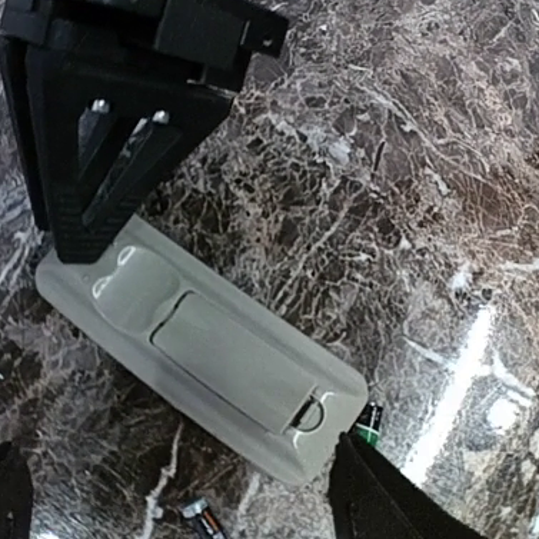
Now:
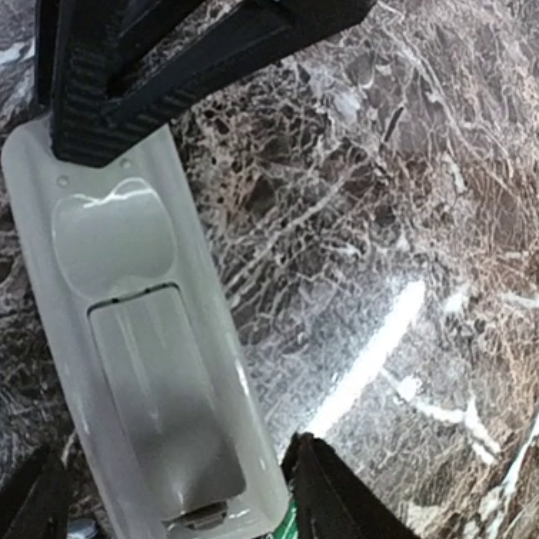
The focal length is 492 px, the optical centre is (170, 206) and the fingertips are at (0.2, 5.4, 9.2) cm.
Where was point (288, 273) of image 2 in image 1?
[319, 283]
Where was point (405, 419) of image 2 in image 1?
[439, 379]
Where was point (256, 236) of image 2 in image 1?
[289, 261]
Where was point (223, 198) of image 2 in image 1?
[260, 238]
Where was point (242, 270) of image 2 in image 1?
[284, 287]
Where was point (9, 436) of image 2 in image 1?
[129, 441]
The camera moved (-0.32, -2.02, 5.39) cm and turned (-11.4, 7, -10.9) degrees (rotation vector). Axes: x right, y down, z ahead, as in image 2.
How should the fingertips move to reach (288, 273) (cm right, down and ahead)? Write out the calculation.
In image 1: (319, 283)
Lens distortion: small
Corrected for the turn = (319, 283) rotated by (11.4, -7, 10.9) degrees = (247, 204)
Shift in y = 204 - 273 = -69 px
Pixels from centre = 204 - 206 = -2 px
Depth = (focal length × move down - pixels from centre × move ahead) / shift = (492 × (-2.02) - (-2) × 5.39) / (-69) = (-993.84 - (-10.78)) / (-69) = -983.06 / (-69) = 14.2 cm
Right of the camera = (x - centre x) × depth / focal length = (288 - 170) × 14.2 / 492 = 3.4 cm
Down from the camera = (y - centre y) × depth / focal length = (273 - 206) × 14.2 / 492 = 1.9 cm
From the fingertips = (right, down, depth) - fingertips = (3.4, 1.9, 14.2) - (0.2, 5.4, 9.2) = (3.2, -3.5, 5.0) cm
Is that point where the fingertips would close? no
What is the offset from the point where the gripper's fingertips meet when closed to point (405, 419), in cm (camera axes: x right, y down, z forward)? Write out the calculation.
In image 1: (439, 379)
Lens distortion: significant, but it mostly cancels in the depth
Corrected for the turn = (439, 379) rotated by (11.4, -7, 10.9) degrees = (330, 306)
Shift in y = 306 - 419 = -113 px
Pixels from centre = 306 - 206 = 100 px
Depth = (focal length × move down - pixels from centre × move ahead) / shift = (492 × (-2.02) - 100 × 5.39) / (-113) = (-993.84 - 539) / (-113) = -1532.84 / (-113) = 13.6 cm
Right of the camera ≈ 7.6 cm
Down from the camera ≈ 6.9 cm
From the fingertips = (right, down, depth) - fingertips = (7.6, 6.9, 13.6) - (0.2, 5.4, 9.2) = (7.4, 1.5, 4.4) cm
Is that point where the fingertips would close? no
